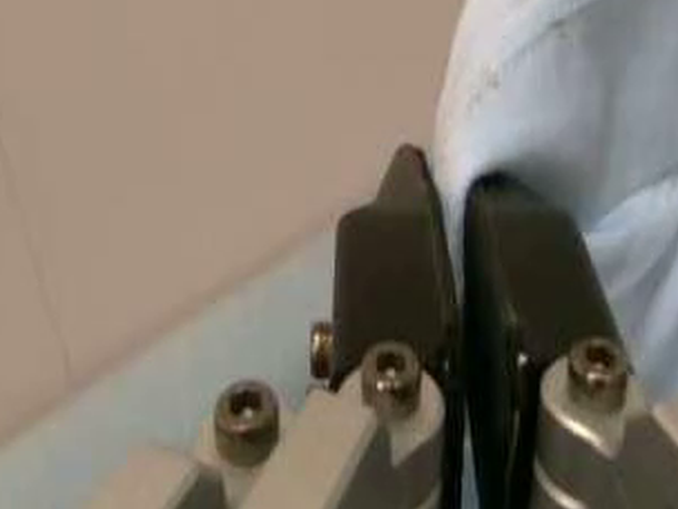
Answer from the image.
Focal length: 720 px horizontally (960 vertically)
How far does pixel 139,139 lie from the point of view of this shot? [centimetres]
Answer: 45 centimeters
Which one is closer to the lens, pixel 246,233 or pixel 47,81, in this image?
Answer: Pixel 47,81
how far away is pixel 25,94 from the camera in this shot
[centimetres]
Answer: 41 centimeters
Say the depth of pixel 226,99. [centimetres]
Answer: 50 centimeters
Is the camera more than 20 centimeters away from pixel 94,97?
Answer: Yep
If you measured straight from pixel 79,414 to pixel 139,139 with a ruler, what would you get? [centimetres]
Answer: 13 centimeters
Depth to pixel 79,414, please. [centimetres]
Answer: 46 centimeters
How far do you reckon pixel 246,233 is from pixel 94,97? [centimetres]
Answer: 13 centimeters
